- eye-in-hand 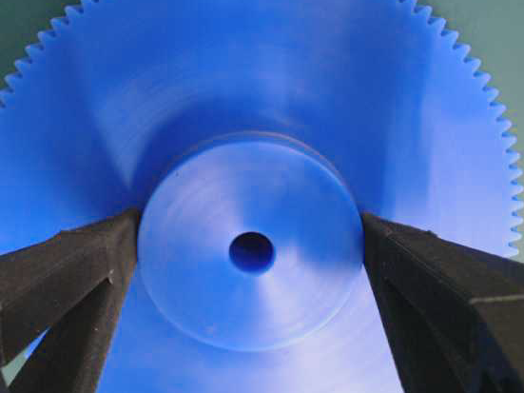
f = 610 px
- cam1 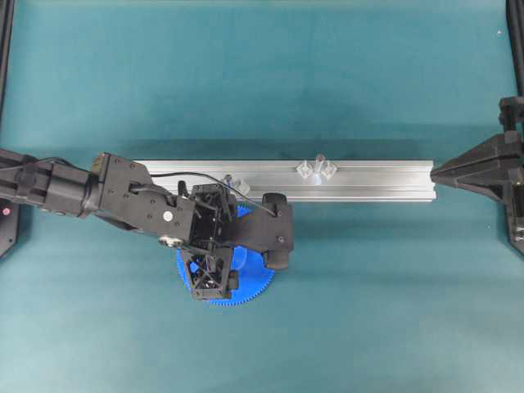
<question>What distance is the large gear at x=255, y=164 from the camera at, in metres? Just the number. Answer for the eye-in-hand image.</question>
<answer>0.152</answer>
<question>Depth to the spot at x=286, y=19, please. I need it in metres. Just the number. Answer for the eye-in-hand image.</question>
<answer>0.152</answer>
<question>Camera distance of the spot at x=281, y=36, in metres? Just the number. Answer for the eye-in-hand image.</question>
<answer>0.153</answer>
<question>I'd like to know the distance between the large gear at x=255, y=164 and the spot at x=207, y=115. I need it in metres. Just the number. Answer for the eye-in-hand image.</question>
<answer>0.019</answer>
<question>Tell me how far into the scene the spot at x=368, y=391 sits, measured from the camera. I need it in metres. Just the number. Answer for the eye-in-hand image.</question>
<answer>0.185</answer>
